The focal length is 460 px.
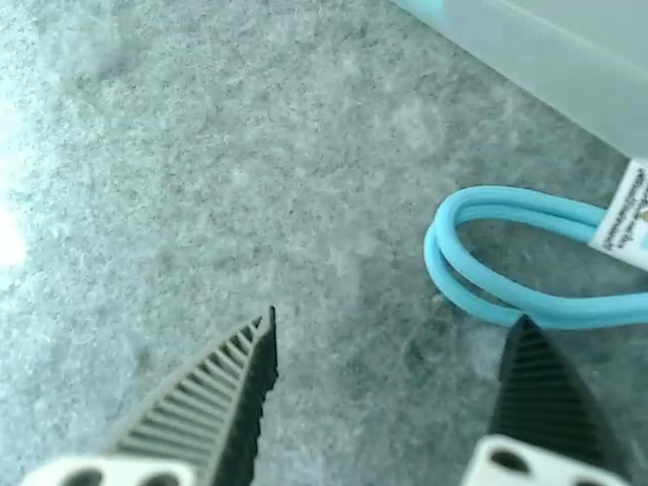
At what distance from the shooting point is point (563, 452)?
0.254ft

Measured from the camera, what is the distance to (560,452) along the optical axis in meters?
0.078
